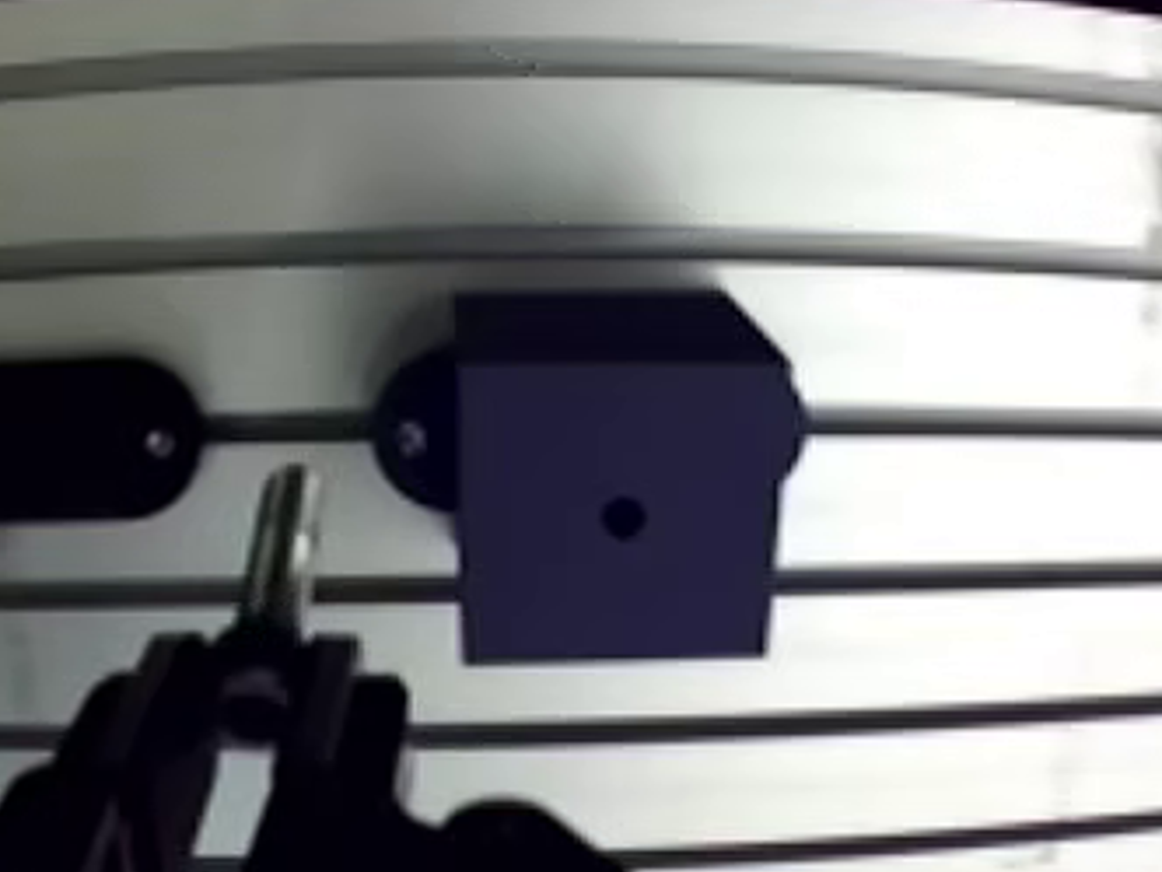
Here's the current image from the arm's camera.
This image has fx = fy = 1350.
Side to side, the width of the dark block is about 0.074 m.
Looking at the dark block and the black oval holder located at <1, 443>, what sits nearer the lens is the dark block.
The real-world distance between the black oval holder located at <1, 443> and the dark block located at <628, 397> is approximately 0.172 m.
